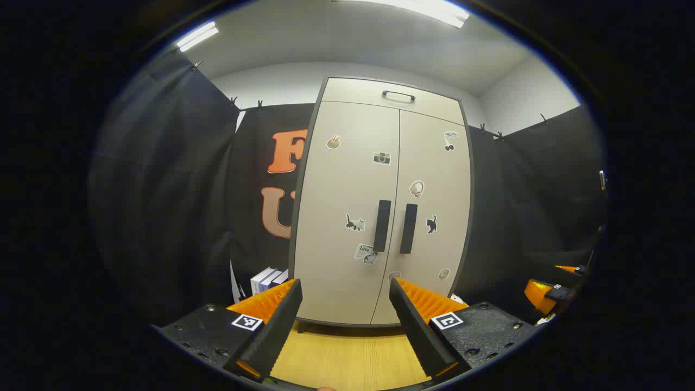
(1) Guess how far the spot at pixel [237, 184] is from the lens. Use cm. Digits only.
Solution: 98.1
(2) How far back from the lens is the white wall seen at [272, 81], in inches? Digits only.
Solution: 52.2
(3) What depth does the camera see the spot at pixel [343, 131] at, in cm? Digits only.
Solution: 48.3
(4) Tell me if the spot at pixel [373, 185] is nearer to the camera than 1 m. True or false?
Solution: True.
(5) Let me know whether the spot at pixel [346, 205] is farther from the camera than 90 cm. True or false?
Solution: False.
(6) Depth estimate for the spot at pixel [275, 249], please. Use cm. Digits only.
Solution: 98.2
